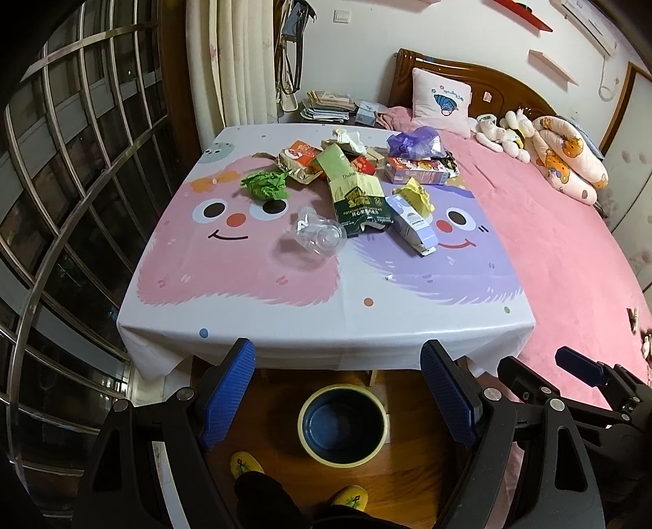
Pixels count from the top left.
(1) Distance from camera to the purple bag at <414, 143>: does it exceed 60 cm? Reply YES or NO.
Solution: NO
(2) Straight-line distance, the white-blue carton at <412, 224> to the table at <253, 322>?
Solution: Around 26.2 cm
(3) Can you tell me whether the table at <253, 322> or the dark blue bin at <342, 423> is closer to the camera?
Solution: The table
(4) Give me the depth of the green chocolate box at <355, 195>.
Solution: Around 37.0 cm
